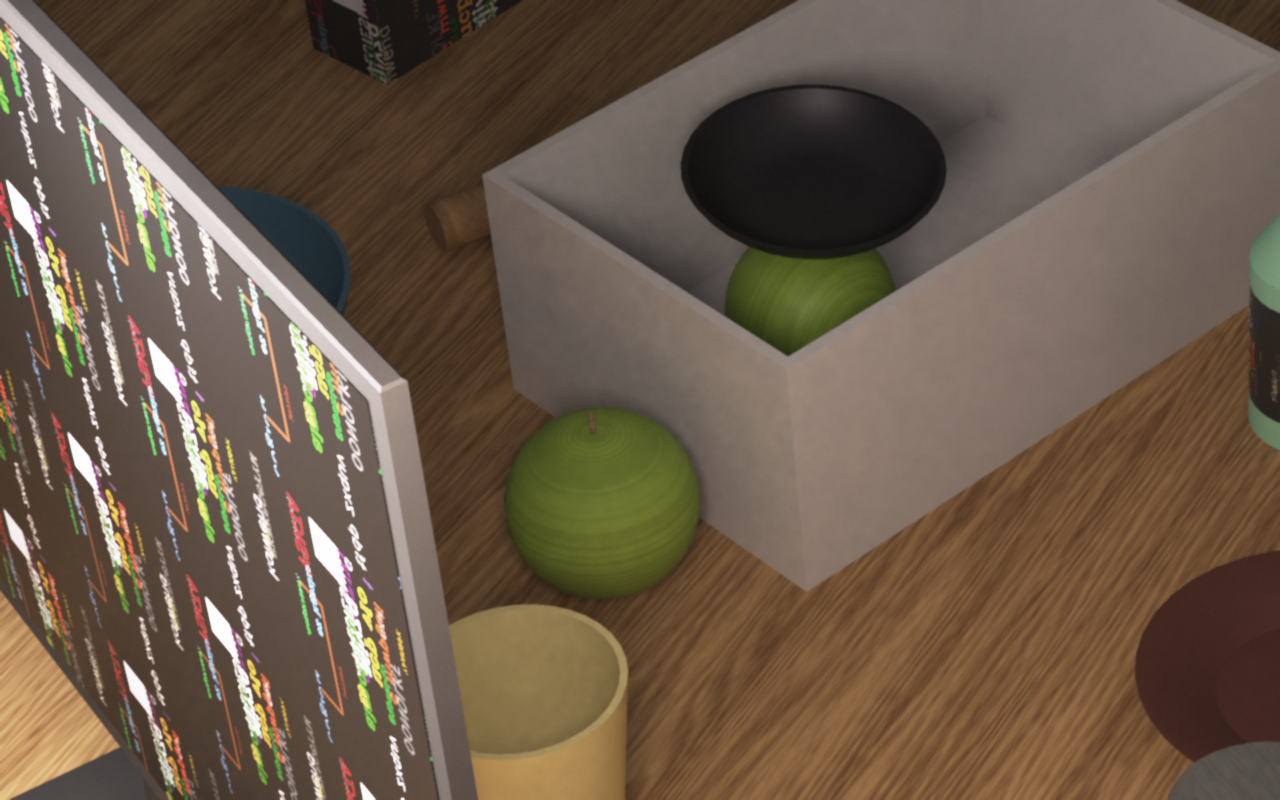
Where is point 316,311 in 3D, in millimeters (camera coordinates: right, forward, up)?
(-86, 998, 23)

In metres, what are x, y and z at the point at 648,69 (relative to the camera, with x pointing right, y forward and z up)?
(0.004, 1.915, 0.168)

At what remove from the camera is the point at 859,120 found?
169.0cm

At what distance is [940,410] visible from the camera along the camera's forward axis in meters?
1.600

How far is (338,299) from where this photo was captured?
1715mm

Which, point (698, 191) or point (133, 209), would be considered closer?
point (133, 209)

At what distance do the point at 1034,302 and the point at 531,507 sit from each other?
9.24 inches

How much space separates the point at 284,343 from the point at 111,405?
8.14 inches

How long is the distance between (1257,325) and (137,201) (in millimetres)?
659

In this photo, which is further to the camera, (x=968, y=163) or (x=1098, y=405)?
(x=968, y=163)

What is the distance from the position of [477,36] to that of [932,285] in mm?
468

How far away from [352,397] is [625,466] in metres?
0.573

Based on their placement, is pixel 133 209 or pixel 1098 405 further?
pixel 1098 405

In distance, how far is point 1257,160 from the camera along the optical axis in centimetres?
167.2

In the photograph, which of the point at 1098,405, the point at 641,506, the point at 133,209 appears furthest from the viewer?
the point at 1098,405

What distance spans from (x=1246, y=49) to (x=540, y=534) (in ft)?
1.279

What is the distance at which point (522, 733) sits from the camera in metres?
1.466

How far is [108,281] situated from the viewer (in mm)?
1157

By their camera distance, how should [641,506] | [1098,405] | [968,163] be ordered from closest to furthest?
1. [641,506]
2. [1098,405]
3. [968,163]

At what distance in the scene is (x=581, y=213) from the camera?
66.54 inches

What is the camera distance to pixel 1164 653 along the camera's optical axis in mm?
1524

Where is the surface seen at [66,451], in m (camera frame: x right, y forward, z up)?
(-0.197, 1.296, -0.018)

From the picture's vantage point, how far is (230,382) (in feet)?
3.558
